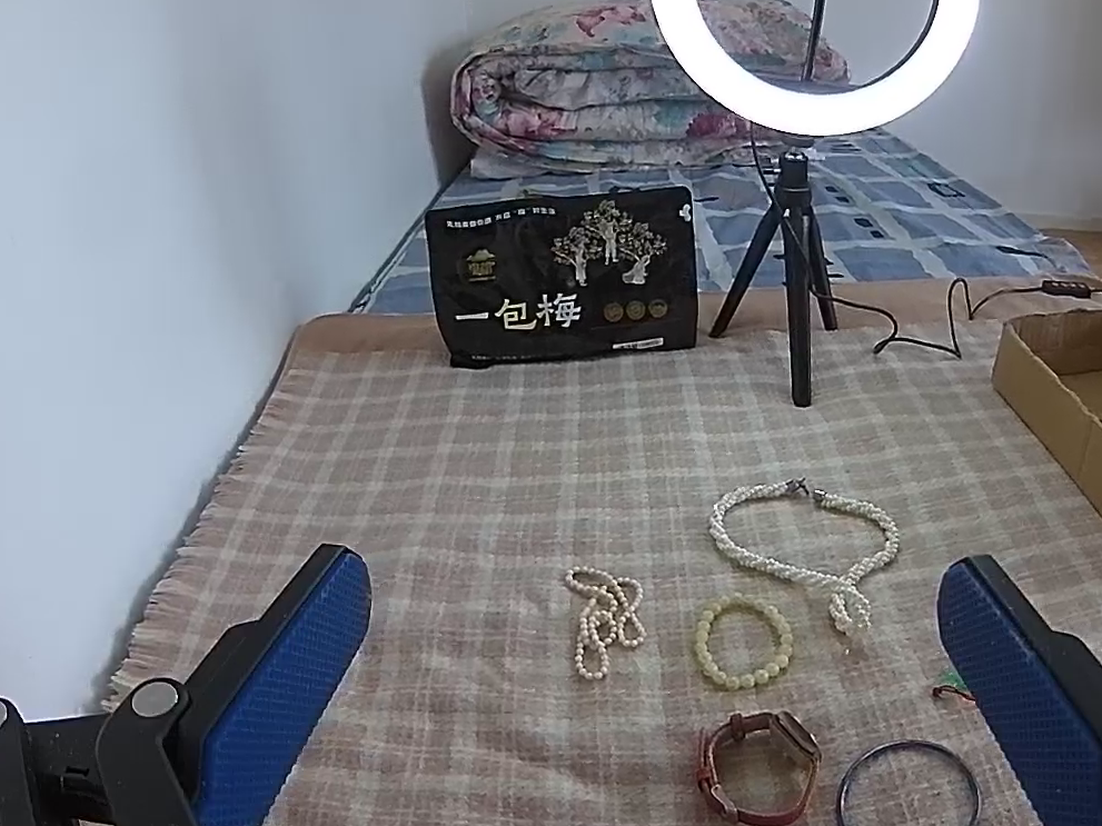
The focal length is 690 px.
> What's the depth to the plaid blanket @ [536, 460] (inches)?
Roughly 19.5 in from the viewpoint.
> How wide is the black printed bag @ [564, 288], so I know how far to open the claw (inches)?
roughly 5.7 in
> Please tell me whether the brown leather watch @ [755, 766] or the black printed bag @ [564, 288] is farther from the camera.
I think the black printed bag.
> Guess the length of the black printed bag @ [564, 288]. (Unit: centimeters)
Somewhere around 23.4 cm.
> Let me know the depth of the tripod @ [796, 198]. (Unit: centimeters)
Roughly 54.3 cm.
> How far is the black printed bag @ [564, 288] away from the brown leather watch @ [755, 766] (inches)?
Somewhere around 16.7 in.
